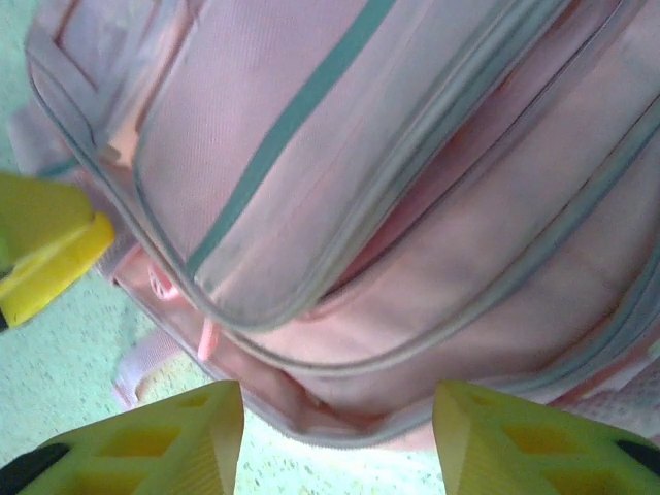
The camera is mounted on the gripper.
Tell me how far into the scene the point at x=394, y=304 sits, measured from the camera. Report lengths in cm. Close to 15.9cm.
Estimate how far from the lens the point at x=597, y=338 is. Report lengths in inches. 5.4in, roughly.
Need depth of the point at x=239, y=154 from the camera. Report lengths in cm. Roughly 16.9cm from the viewpoint.
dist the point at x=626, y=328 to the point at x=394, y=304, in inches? Just about 3.1in.
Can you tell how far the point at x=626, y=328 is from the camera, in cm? 13.2cm.
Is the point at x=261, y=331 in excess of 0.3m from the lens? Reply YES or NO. NO
